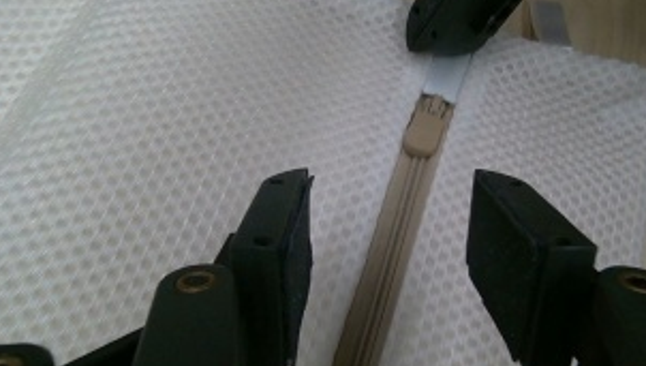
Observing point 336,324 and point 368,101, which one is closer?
point 336,324

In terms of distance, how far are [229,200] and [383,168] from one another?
4.8 centimetres

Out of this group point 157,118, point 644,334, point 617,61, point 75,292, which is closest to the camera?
point 644,334

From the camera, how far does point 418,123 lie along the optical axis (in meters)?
0.15

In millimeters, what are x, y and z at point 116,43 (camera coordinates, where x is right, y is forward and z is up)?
(-65, 154, 44)

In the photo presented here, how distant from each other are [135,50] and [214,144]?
0.04 m

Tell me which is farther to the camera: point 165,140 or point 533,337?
point 165,140

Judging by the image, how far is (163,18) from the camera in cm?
15.9

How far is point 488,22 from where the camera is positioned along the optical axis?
0.14 metres

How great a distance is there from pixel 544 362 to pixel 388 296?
0.06m

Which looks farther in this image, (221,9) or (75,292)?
(221,9)

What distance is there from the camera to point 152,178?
0.14 m

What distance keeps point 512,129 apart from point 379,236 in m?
0.06

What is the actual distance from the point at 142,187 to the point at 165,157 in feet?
0.04

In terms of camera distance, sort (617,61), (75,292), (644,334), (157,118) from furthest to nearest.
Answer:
1. (617,61)
2. (157,118)
3. (75,292)
4. (644,334)

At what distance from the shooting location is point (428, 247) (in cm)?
13.8

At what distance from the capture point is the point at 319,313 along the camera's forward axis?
0.422 feet

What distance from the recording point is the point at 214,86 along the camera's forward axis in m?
0.15

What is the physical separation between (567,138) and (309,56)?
9.5cm

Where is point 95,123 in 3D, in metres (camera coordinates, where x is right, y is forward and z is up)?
(-0.067, 0.143, 0.017)

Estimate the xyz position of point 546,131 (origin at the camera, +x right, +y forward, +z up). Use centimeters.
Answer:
(7.9, 15.9, 1.8)

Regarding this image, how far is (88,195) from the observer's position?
0.443 feet

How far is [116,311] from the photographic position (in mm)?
124
